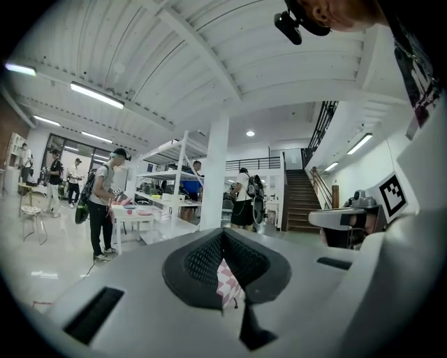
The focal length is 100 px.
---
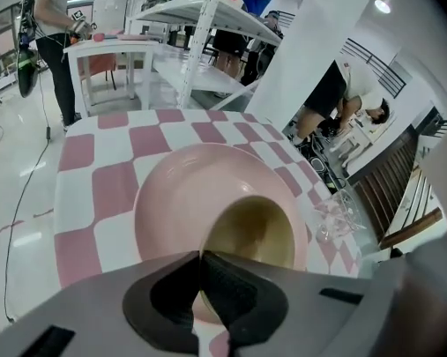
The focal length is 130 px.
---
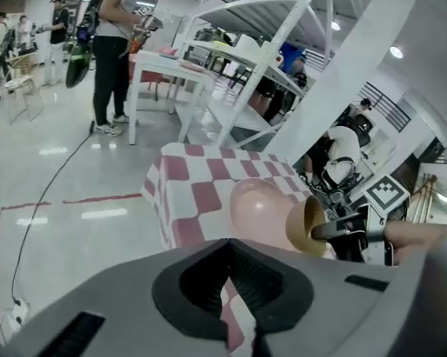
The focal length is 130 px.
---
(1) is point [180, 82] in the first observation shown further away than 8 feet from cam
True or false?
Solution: False
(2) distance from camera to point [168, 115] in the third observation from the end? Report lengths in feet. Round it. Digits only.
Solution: 7
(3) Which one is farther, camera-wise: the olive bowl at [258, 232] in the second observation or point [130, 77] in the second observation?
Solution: point [130, 77] in the second observation
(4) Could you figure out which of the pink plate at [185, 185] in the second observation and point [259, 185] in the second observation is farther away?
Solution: point [259, 185] in the second observation
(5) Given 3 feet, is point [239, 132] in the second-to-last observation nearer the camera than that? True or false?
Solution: True
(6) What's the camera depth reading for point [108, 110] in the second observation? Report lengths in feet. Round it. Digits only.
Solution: 3
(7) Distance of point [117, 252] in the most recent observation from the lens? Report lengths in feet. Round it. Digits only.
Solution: 2
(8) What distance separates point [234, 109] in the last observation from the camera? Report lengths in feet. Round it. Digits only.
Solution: 2
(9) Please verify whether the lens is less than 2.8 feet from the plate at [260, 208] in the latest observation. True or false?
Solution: True
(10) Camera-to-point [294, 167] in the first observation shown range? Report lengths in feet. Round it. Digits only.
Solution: 19
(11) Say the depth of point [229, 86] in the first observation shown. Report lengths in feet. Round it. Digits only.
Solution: 4
